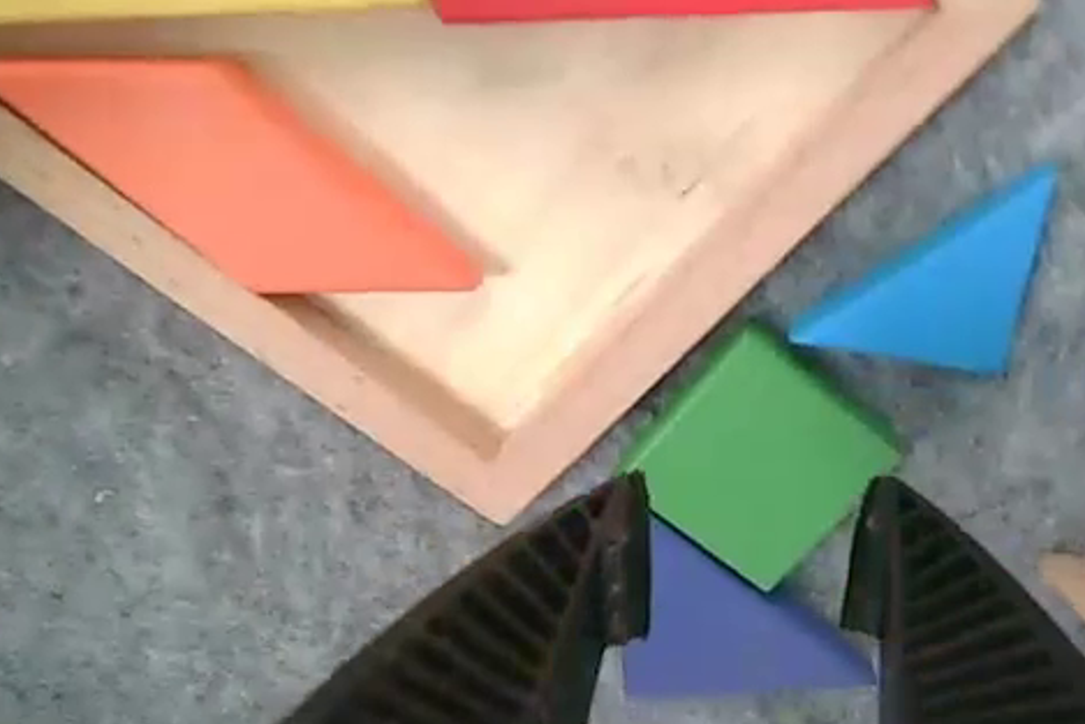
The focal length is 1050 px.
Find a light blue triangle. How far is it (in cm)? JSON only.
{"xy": [942, 287], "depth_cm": 16.9}
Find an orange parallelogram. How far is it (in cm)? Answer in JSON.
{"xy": [227, 174], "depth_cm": 16.1}
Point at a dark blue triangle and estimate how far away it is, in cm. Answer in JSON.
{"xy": [736, 634], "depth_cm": 19.4}
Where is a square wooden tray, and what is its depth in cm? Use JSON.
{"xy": [933, 49], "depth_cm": 15.1}
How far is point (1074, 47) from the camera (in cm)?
16.1
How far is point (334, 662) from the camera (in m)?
0.210
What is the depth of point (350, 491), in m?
0.194
